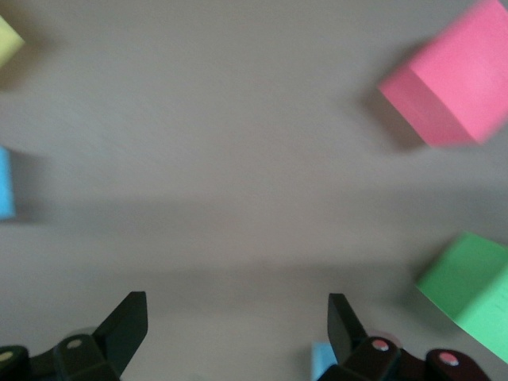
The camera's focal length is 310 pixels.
Horizontally in the photo, is the path from the light blue block @ (8, 212) to the pink block @ (450, 90) to the right or to the left?
right

Would going 2 cm forward take the gripper's fingertips beyond the pink block @ (450, 90)? Answer yes or no.
no

To drag the pink block @ (450, 90) across to the light blue block @ (8, 212), does it go up or down in the image?
down

